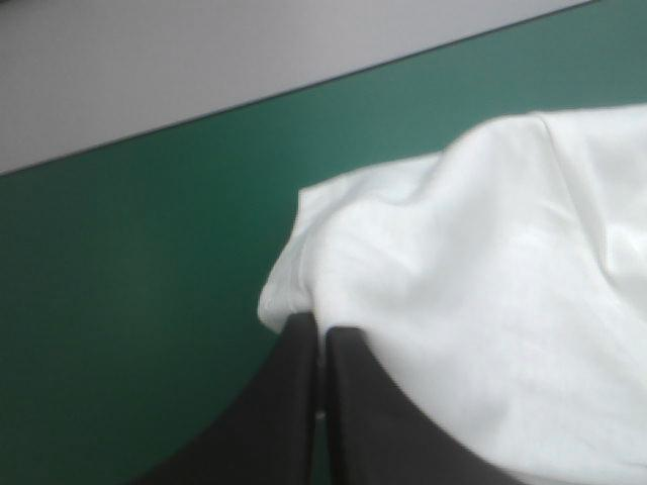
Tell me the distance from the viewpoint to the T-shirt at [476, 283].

0.186 metres

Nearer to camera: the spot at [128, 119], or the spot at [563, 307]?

the spot at [563, 307]

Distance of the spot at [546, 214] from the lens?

0.195 metres

